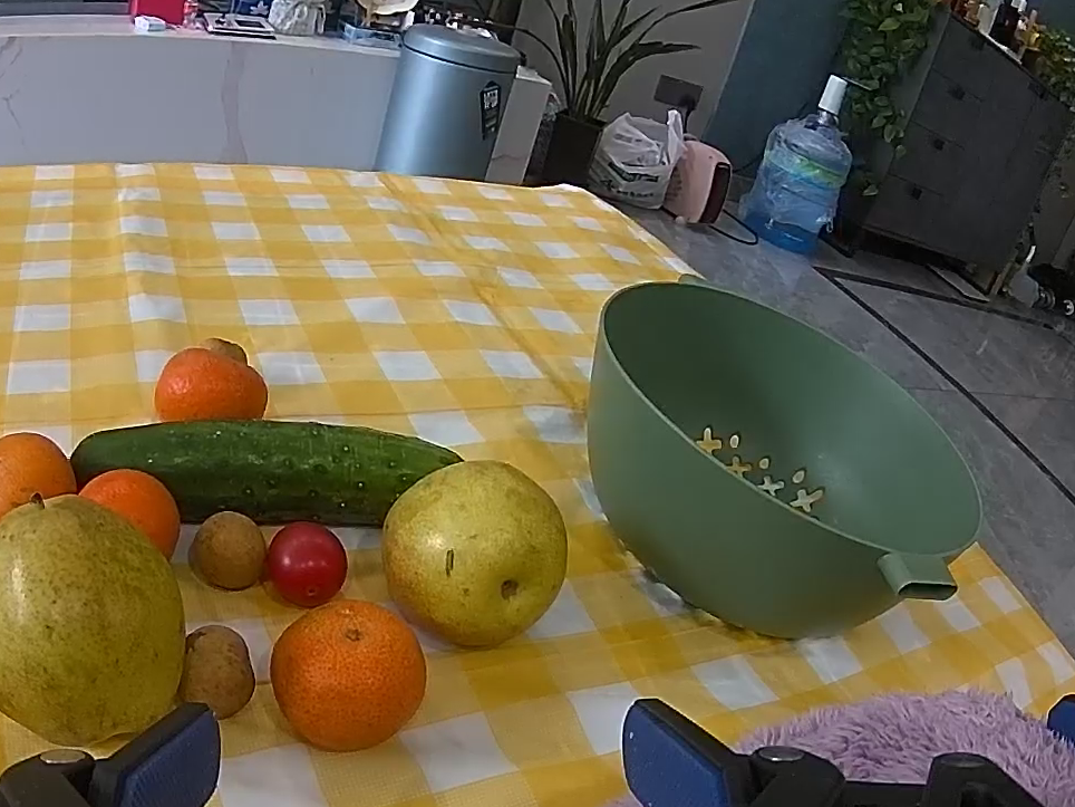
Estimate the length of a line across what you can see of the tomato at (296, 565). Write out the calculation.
True size ≈ 2.7 cm
Edge pixels: (264, 565), (347, 565)
Size in the image = 347 - 264 = 83 px
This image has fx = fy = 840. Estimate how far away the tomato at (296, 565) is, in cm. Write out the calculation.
Depth = focal length × true size / size in the image = 840 × 2.7 / 83 = 27.3 cm
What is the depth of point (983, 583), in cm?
38.3
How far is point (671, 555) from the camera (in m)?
0.29
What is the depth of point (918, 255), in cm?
272.0
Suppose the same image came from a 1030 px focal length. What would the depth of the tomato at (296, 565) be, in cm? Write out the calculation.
Depth = focal length × true size / size in the image = 1030 × 2.7 / 83 = 33.5 cm
